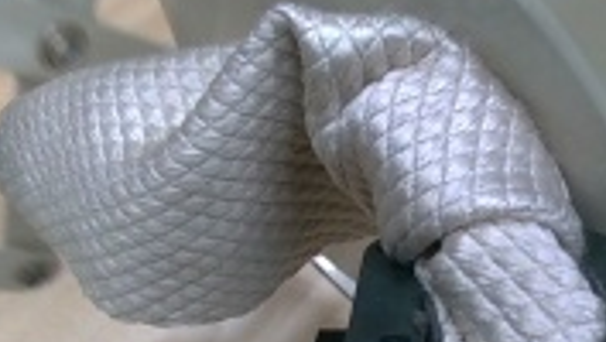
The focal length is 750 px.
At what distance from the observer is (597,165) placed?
0.10 meters

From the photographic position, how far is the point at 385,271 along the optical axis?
93 millimetres

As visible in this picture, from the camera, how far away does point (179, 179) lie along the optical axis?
112 millimetres

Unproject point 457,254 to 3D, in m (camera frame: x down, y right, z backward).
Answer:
(0.010, 0.019, -0.088)

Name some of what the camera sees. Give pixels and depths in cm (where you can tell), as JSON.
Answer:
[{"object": "rack", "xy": [552, 46]}, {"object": "silvery quilted cloth", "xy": [207, 165], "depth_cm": 11.1}]

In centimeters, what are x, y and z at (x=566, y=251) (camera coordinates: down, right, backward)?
(1.0, 3.4, -9.2)

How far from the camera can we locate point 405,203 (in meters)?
0.09

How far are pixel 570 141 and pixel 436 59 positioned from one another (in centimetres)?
2.3

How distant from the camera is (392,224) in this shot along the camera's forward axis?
0.09 m

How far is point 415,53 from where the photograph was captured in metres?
0.10

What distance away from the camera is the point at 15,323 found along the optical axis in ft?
0.74

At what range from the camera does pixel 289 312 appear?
0.22m

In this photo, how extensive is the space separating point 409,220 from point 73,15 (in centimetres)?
7.1

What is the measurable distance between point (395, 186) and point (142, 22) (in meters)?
0.20
